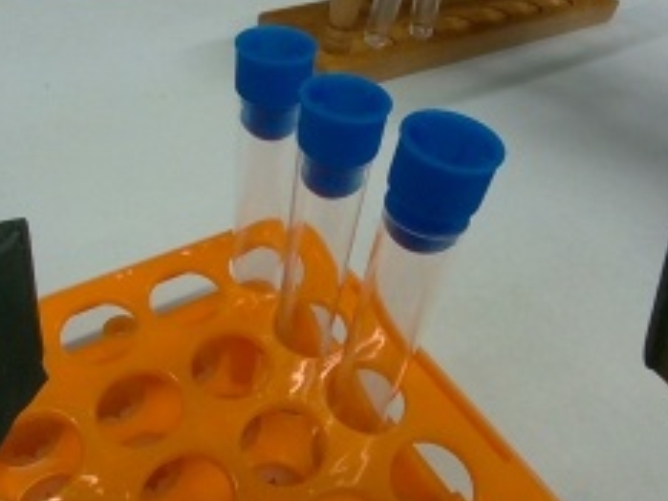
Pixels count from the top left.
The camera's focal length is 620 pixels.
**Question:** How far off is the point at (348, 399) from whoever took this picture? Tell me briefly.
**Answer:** Estimated at 13.9cm.

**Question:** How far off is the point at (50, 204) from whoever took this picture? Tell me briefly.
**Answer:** Estimated at 23.5cm.

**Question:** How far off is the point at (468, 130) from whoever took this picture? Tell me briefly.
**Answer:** Estimated at 10.0cm.

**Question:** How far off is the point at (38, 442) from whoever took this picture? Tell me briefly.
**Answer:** Estimated at 12.9cm.

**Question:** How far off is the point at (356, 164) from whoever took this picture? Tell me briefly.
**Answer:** Estimated at 11.3cm.

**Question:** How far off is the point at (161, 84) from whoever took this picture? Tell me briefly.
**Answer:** Estimated at 30.2cm.

